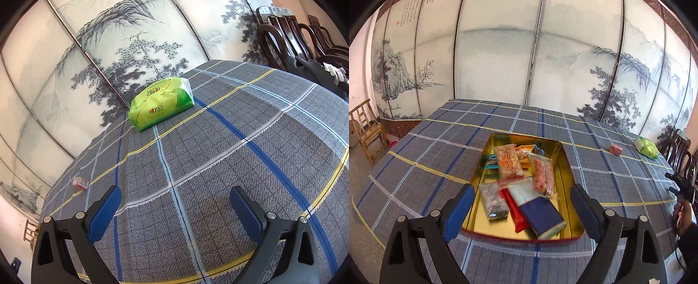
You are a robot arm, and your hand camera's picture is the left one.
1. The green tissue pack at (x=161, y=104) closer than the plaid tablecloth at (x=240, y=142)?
no
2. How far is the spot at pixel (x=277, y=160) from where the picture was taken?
10.7 centimetres
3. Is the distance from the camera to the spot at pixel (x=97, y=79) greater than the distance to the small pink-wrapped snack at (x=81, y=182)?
yes
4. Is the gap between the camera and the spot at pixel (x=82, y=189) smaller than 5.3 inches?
no
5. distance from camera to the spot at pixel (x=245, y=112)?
17.3 centimetres
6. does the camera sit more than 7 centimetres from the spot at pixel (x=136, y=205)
yes
